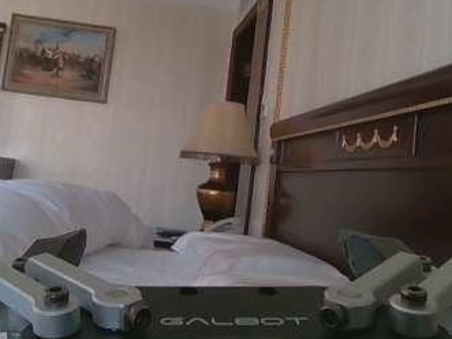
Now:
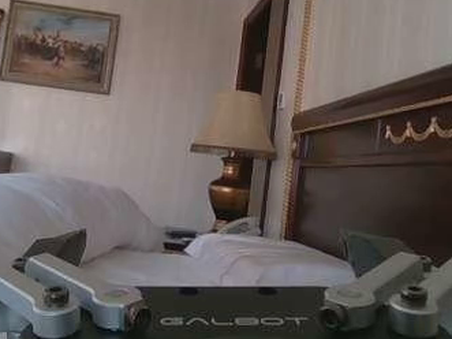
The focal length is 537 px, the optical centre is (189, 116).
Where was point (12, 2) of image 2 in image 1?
[14, 16]
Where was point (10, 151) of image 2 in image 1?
[12, 157]
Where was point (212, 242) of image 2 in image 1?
[195, 239]
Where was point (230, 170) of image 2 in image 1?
[216, 174]
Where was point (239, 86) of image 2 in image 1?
[229, 95]
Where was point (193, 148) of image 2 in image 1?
[182, 154]
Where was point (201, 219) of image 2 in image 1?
[190, 220]
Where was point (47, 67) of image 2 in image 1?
[46, 78]
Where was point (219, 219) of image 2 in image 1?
[206, 220]
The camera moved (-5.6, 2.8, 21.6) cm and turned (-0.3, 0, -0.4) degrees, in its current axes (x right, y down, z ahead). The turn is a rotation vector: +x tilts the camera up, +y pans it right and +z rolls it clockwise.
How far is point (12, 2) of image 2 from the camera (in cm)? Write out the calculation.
Match in image 1: (14, 16)
Lens distortion: small
Without the rotation = (14, 16) rotated by (0.3, 0, 0.4) degrees = (15, 12)
Shift in y = 12 - 2 = 10 px
Pixels from centre = 12 - 116 = -104 px
Depth = (focal length * move down - pixels from centre * move ahead) / shift = (537 * 2.8 - (-104) * 21.6) / 10 = (1503.6 - (-2246.4)) / 10 = 3750 / 10 = 375.0 cm
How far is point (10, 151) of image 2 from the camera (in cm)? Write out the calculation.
Match in image 1: (12, 157)
Lens distortion: small
Without the rotation = (12, 157) rotated by (0.3, 0, 0.4) degrees = (12, 153)
Shift in x = 12 - 10 = 2 px, too small to triangulate
Estimated depth ≈ 368.6 cm
